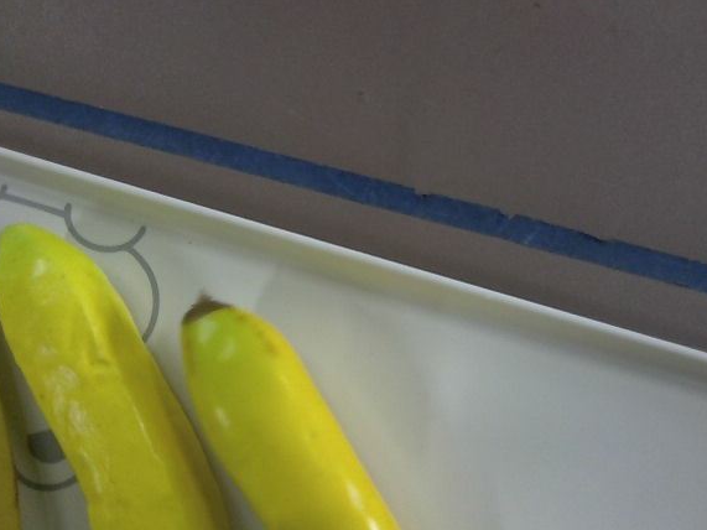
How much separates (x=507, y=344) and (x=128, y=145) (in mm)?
154

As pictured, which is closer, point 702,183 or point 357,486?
point 357,486

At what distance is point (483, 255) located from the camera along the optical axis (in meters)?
0.20

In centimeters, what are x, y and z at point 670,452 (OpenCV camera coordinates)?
(10.5, 6.2, 19.2)

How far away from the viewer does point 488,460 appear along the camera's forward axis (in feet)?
0.64

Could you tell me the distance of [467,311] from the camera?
19.8 centimetres

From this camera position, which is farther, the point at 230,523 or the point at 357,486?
the point at 230,523

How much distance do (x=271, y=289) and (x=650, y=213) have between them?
13.5 cm

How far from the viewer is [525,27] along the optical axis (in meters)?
0.21

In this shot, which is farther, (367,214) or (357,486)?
(367,214)

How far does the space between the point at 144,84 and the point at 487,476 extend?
18.6 cm

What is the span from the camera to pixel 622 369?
0.20 metres

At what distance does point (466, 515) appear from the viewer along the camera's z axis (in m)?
0.19

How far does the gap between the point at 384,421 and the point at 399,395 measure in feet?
0.03

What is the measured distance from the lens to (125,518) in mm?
168

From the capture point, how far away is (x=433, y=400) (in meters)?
0.20

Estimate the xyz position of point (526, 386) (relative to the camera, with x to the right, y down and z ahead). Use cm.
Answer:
(5.9, 4.1, 19.6)

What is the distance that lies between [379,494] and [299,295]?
73 millimetres

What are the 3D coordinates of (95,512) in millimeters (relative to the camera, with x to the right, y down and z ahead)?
(-78, 75, 171)

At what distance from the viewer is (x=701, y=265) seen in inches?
7.90

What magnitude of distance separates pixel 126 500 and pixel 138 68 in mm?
152
